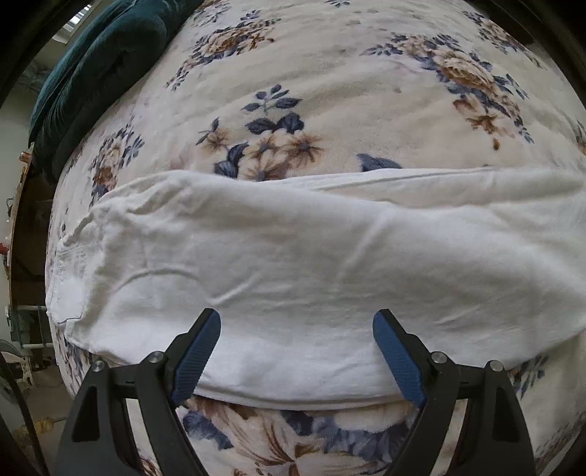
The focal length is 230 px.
The z-distance from the camera to the spot at <236, 217> is 0.15 m.
The distance of the spot at <184, 227> from the spot at <236, 217> is about 0.05 m.
Relative to the camera, the spot at <184, 227> sits at a depth of 0.17 m.
The picture puts the spot at <429, 204> at a depth of 0.15 m.
The camera sees the spot at <247, 348> at a depth of 0.15 m.
